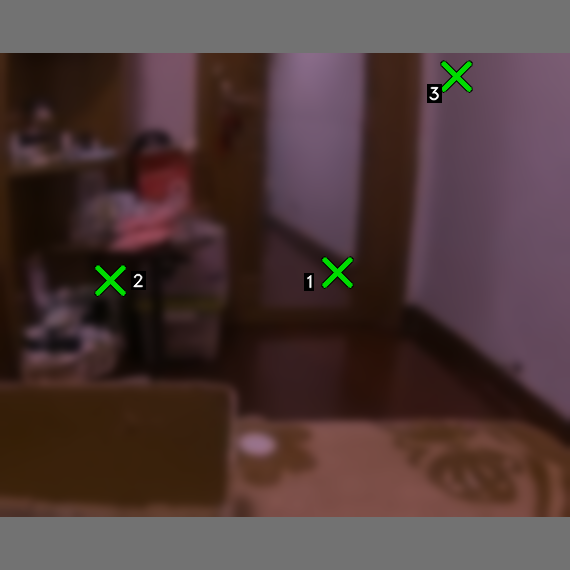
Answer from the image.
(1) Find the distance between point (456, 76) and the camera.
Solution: around 5.9 ft
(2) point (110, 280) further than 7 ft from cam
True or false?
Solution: false
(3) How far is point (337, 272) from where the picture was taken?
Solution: around 7.1 ft
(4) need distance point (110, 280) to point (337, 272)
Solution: around 3.3 ft
